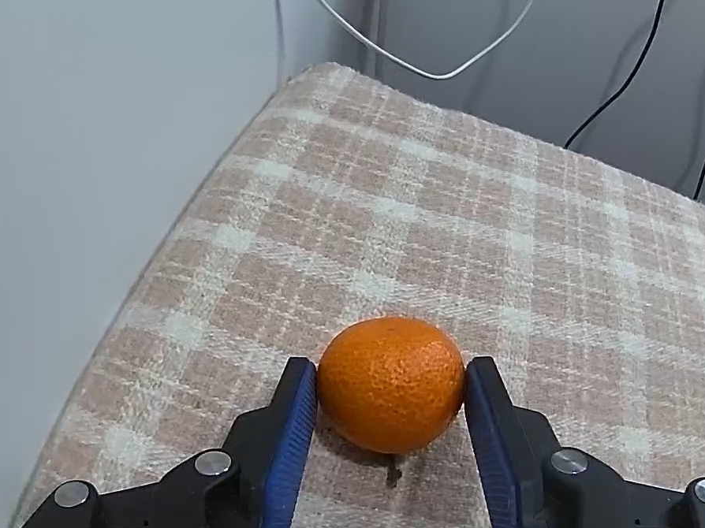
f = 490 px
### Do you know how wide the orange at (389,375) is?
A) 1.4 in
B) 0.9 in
A) 1.4 in

